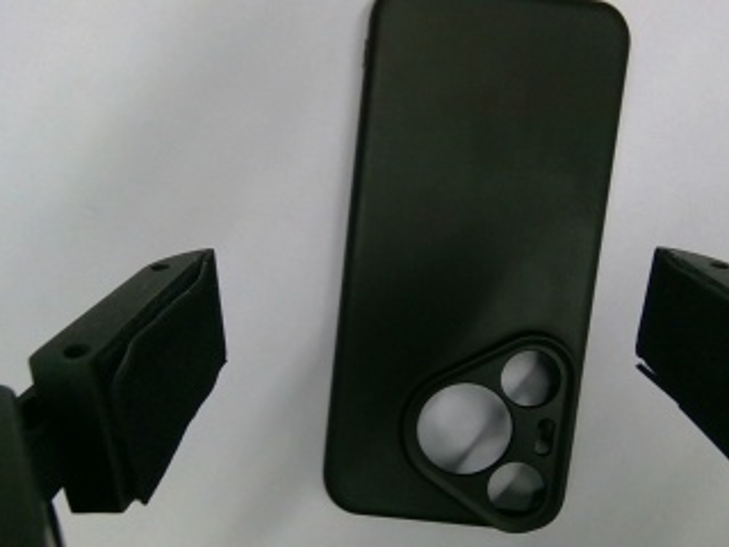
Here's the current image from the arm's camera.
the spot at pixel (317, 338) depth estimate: 162 millimetres.
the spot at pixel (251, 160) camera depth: 159 millimetres.
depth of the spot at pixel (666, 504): 160 millimetres.
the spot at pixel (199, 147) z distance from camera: 159 millimetres.
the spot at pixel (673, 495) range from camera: 160 millimetres.
